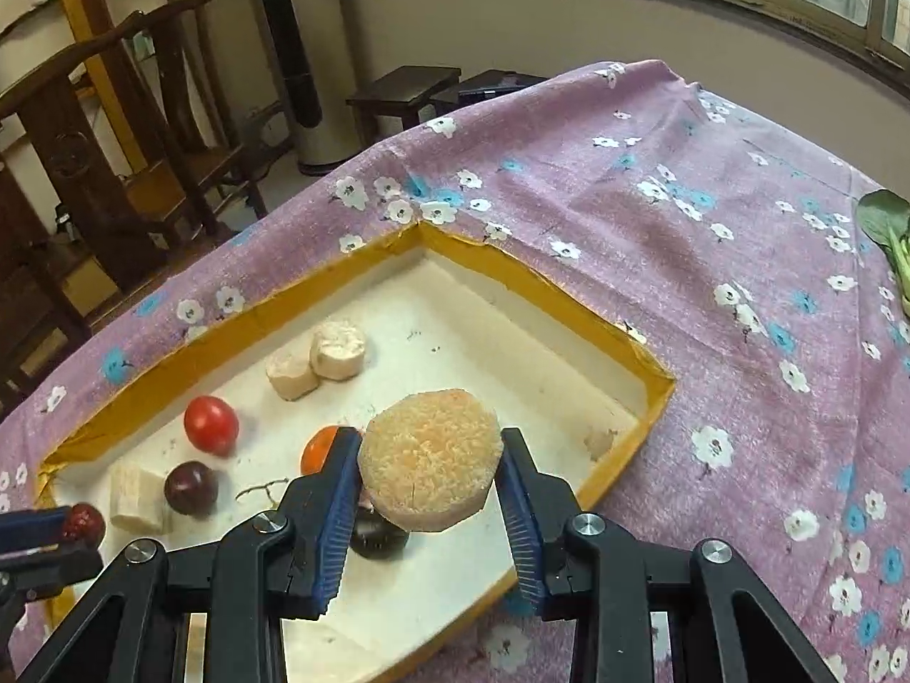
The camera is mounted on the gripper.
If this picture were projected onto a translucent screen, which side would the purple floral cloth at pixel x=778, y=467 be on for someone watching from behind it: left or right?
left
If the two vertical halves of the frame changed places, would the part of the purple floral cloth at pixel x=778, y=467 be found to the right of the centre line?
no
